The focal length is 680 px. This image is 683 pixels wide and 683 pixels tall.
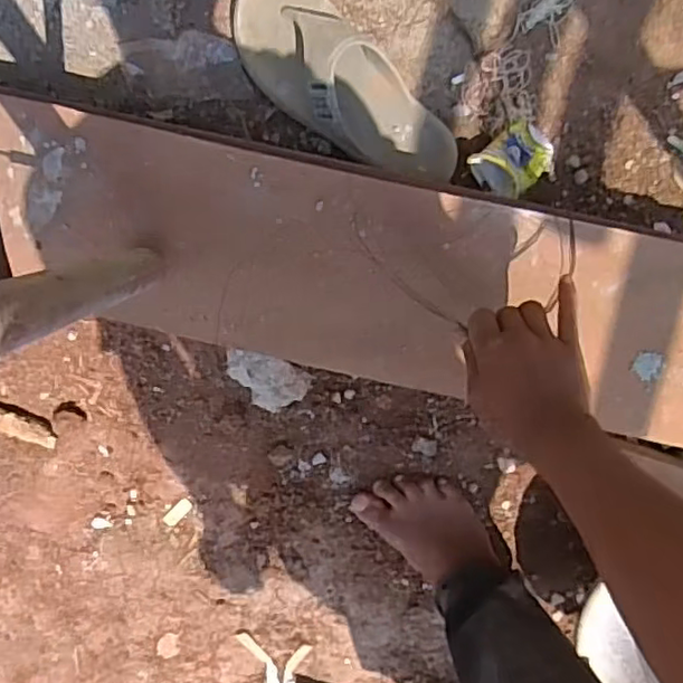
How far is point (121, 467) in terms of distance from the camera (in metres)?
0.86

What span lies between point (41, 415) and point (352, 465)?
38.6 centimetres

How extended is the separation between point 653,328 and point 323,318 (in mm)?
324

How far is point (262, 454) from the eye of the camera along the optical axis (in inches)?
33.25

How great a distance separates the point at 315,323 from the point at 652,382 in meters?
0.34

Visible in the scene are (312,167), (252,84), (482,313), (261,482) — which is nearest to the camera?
(482,313)

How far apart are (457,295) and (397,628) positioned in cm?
47.9

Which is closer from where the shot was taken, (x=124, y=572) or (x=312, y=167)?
(x=312, y=167)

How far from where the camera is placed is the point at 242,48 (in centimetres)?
72.3

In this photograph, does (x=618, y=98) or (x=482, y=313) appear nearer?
(x=482, y=313)

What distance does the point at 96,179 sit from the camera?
0.67m

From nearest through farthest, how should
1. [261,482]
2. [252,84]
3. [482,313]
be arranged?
1. [482,313]
2. [252,84]
3. [261,482]

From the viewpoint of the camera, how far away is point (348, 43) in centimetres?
67.7

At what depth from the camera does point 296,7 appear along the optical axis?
73.3cm

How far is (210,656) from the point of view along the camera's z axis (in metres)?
0.90

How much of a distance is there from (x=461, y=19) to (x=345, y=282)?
33.3cm

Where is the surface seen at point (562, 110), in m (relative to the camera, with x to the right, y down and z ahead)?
(0.254, -0.266, 0.782)

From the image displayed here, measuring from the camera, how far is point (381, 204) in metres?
0.64

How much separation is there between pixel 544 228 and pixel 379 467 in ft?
1.19

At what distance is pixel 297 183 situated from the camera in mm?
655

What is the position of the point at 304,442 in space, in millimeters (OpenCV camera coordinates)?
(-46, 124, 850)

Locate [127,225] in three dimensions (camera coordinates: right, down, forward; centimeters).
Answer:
(-21.4, -11.6, 67.4)

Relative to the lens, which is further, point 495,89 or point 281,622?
point 281,622
